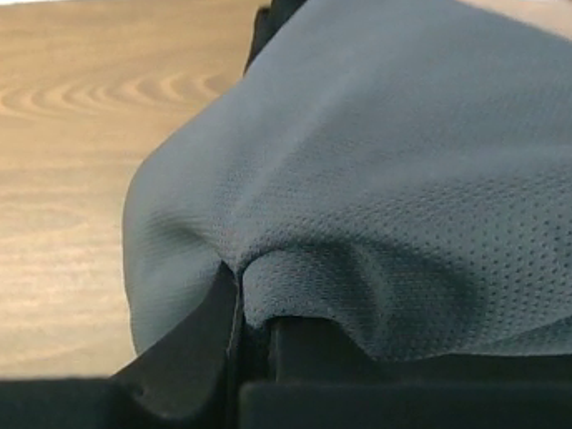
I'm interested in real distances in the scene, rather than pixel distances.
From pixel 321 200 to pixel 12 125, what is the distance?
0.331m

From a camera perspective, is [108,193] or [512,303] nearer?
[512,303]

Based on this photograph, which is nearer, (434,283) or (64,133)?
(434,283)

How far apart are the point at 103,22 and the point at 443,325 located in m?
0.336

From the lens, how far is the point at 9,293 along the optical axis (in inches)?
15.61

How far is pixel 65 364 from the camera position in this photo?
0.391 metres

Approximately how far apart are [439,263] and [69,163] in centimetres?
32.1

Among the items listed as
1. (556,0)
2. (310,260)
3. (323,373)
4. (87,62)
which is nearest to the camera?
(323,373)

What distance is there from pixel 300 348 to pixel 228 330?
0.52 inches

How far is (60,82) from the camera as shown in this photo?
1.302 feet

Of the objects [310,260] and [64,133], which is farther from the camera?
[64,133]

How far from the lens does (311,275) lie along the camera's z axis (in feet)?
0.375

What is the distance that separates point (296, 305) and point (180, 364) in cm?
2.7

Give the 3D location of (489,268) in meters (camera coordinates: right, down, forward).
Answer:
(0.037, 0.010, 0.118)

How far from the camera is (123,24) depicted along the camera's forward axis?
39.4cm

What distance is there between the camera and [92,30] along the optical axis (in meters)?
0.396

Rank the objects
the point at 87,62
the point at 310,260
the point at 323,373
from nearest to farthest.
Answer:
the point at 323,373 < the point at 310,260 < the point at 87,62

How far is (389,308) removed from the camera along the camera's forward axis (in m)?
0.122

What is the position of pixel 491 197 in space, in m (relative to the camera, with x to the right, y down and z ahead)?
(0.038, -0.003, 0.122)

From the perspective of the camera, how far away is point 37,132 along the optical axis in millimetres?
398

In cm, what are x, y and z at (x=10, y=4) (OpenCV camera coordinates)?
(-17.3, -13.2, 40.2)

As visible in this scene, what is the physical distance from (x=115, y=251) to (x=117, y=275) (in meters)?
0.014

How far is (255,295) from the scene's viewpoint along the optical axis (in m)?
0.111
